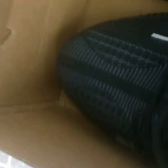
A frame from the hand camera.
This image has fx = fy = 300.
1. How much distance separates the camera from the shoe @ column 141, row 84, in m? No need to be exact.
It's roughly 0.17 meters from the lens.
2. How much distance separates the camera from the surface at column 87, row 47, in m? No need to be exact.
I'd say 0.21 meters.
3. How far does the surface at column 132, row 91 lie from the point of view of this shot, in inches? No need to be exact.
Looks like 7 inches.
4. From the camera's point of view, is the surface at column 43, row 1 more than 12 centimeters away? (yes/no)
Yes
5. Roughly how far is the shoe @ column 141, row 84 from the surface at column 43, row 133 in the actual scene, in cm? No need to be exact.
Looks like 8 centimeters.
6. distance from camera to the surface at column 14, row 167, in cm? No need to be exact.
That's 33 centimeters.
